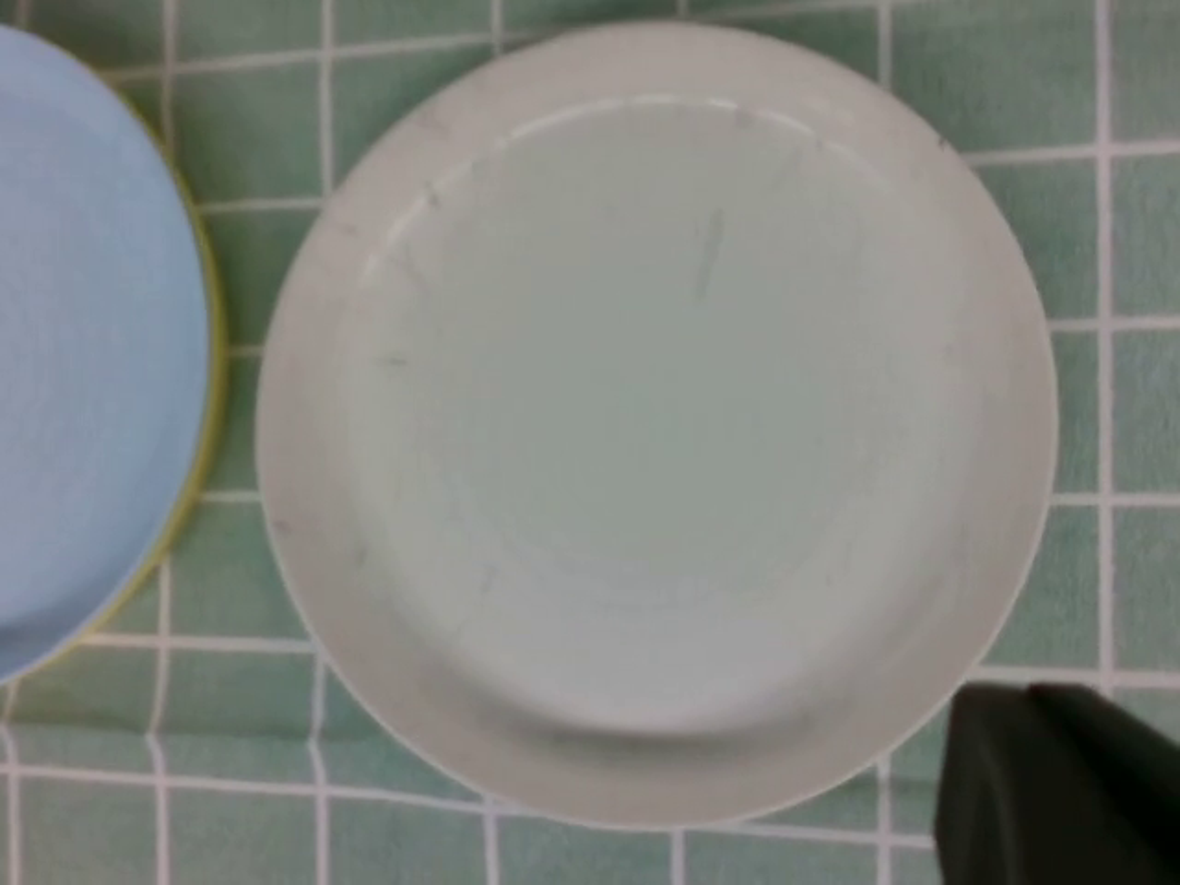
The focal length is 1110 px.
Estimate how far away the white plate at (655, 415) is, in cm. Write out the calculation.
True size ≈ 20.0 cm
Edge pixels: (259, 426), (1057, 426)
Size in the image = 1057 − 259 = 798 px
Depth = focal length × true size ÷ size in the image = 1110 × 20.0 ÷ 798 = 27.8 cm
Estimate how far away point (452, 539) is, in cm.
30.2
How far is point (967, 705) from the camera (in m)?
0.108
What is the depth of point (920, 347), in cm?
27.3
